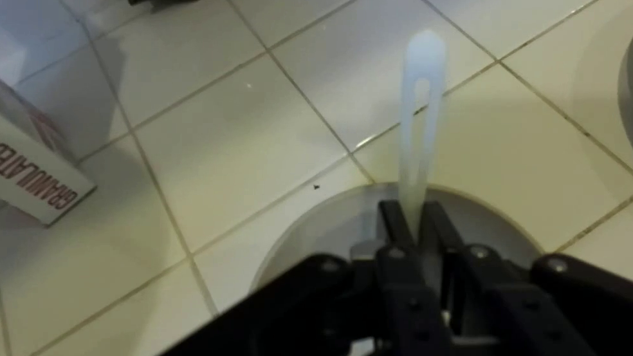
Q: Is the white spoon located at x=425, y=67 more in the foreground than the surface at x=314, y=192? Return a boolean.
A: true
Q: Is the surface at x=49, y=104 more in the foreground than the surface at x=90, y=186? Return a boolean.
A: false
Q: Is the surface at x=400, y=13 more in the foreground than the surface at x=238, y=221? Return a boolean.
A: false
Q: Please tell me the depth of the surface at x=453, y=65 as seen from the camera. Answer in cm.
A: 30.6cm
